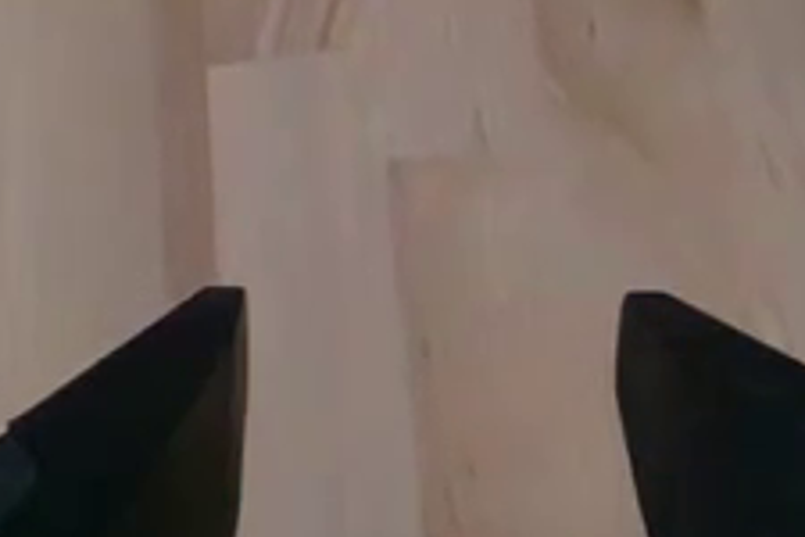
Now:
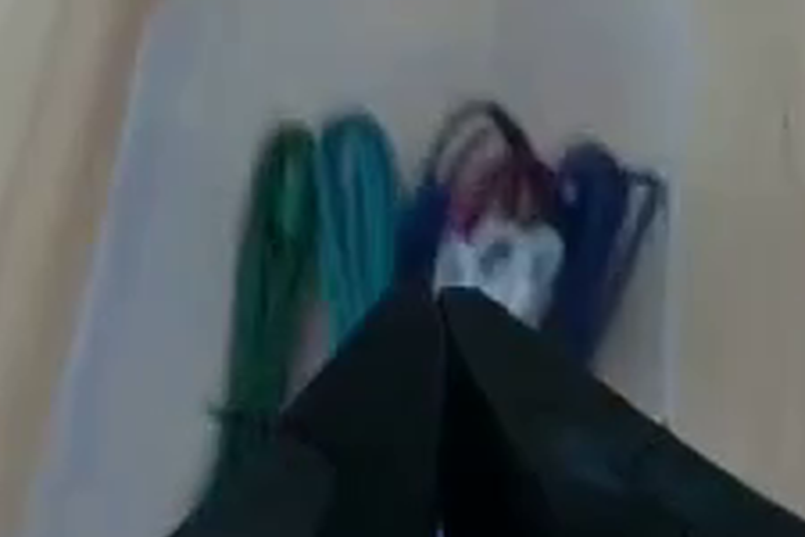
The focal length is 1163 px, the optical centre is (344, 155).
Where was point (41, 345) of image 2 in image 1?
out of view
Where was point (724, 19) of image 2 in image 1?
out of view
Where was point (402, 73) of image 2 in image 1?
out of view
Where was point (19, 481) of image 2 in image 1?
out of view
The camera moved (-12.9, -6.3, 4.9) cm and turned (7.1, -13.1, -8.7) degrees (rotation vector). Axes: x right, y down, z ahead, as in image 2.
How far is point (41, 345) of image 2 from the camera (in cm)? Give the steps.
Same point in image 1: out of view, so can't triangulate
Depth by eye: about 35.6 cm
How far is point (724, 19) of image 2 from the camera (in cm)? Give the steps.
Same point in image 1: out of view, so can't triangulate
Depth by eye: about 36.0 cm
